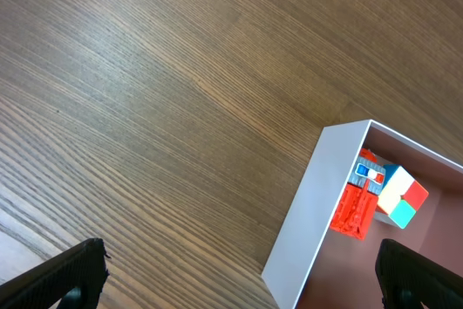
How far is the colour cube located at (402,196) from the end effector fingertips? Approx. 0.271 m
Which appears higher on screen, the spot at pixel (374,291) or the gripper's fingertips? The gripper's fingertips
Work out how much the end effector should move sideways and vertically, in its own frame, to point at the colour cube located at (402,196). Right by 0.172 m and down by 0.104 m
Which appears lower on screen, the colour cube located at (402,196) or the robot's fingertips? The robot's fingertips
